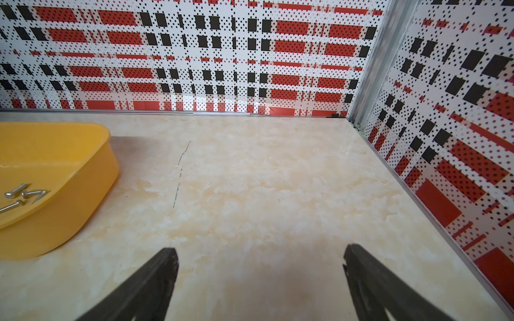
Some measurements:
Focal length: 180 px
How far does the TCP still need to travel forward to reach the level of the yellow storage box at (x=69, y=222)?
0.077 metres
Does the yellow storage box appear on the right-hand side relative to the gripper? Yes or no?
no
